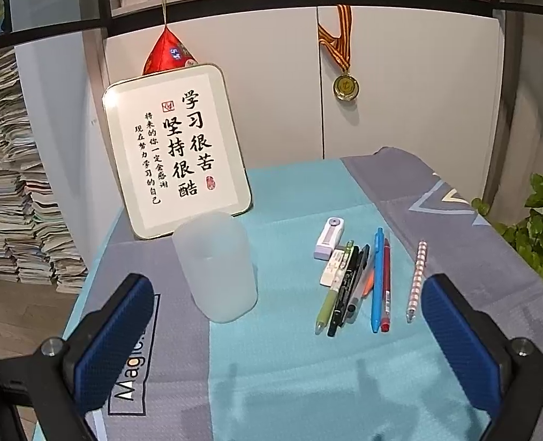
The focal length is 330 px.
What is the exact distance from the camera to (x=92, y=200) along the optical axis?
0.815 meters

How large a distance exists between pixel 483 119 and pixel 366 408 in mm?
875

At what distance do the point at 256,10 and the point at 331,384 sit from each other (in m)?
0.714

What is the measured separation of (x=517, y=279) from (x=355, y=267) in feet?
0.696

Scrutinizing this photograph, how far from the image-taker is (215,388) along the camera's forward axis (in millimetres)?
272

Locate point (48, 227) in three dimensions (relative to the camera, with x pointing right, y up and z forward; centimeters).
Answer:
(-79.3, -4.8, 97.6)

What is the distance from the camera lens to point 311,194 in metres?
0.539

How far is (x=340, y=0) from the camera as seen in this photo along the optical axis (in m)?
0.629

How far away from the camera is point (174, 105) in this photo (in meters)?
0.458

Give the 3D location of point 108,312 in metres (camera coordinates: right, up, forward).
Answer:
(-0.048, -0.028, 0.086)

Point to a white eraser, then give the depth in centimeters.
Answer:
[329,240], 41.8 centimeters

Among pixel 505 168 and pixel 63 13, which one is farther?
pixel 505 168

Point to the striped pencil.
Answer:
(417, 280)

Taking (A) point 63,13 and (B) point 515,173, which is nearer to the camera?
(A) point 63,13

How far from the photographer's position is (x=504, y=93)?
72.6cm

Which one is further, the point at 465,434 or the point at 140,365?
the point at 140,365

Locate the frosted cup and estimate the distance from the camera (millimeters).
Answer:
[216, 267], 296 millimeters

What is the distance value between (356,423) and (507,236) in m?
0.628

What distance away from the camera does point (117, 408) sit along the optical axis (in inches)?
9.74

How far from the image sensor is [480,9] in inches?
24.31

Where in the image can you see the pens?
[357,287]
